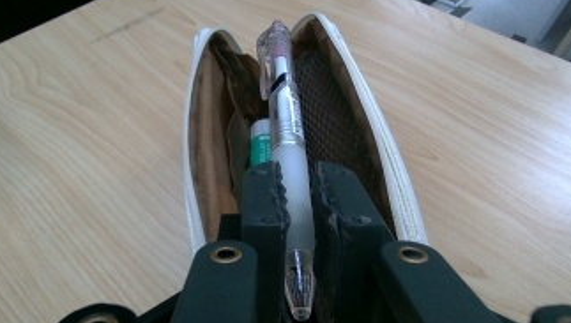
Along the camera's viewing axis, point (99, 281) is 23.1 centimeters out.
From the look of it, point (137, 270) is 23.6 centimeters from the camera.
Relative to the camera, point (73, 191) sits at a depth of 27.1 centimeters.
Point (336, 94) has a depth from the camera of 21.2 centimeters.
